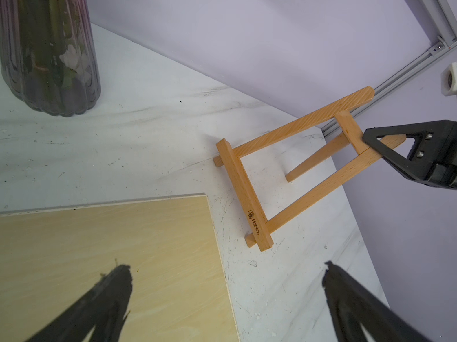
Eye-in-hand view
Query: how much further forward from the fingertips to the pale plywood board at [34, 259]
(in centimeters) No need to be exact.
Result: 8
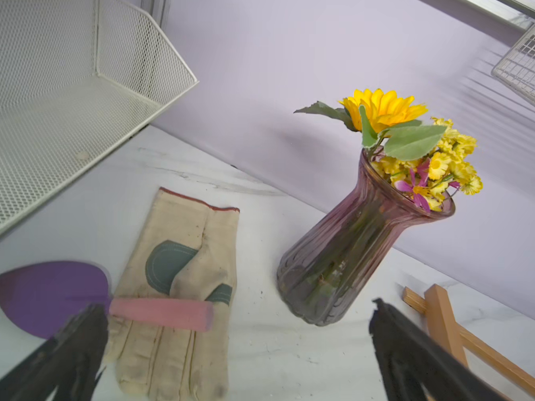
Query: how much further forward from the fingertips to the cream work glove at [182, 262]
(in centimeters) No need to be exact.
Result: 19
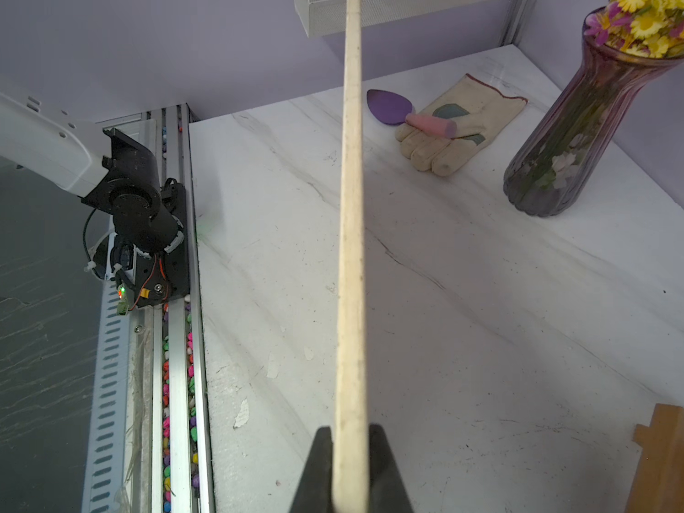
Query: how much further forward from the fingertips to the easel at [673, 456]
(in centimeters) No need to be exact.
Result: 11
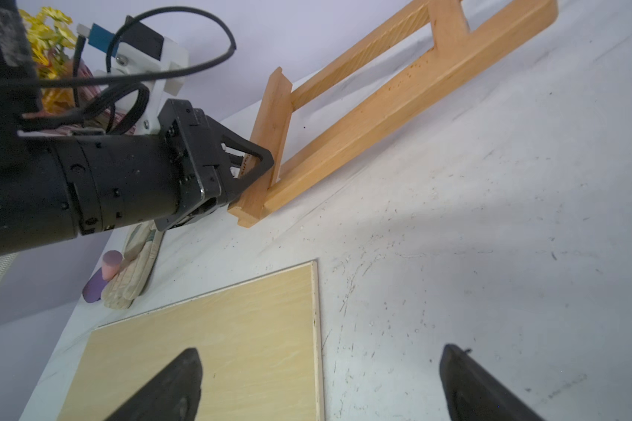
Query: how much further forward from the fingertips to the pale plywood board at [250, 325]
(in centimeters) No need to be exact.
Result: 13
